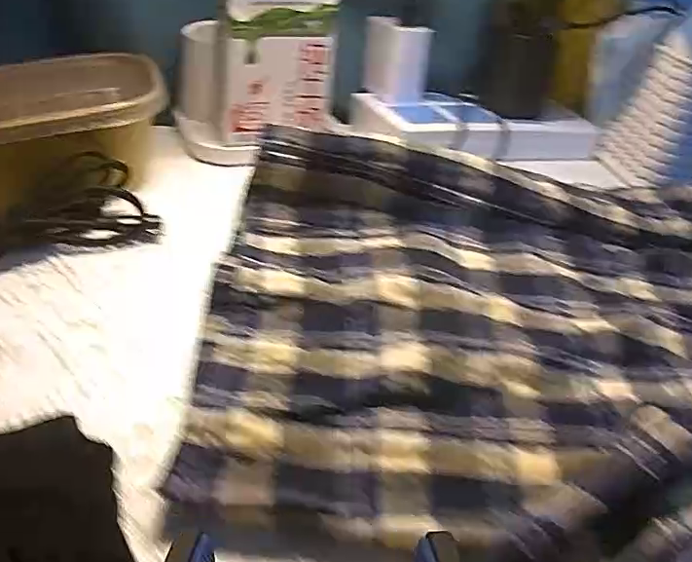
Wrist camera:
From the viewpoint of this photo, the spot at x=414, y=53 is 39 centimeters away.
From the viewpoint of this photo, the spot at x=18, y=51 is 35 centimeters away.
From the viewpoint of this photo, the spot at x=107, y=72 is 31 centimeters away.
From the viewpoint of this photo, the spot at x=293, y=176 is 27 centimeters away.
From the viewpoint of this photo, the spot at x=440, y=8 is 39 centimeters away.
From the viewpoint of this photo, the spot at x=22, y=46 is 35 centimeters away.
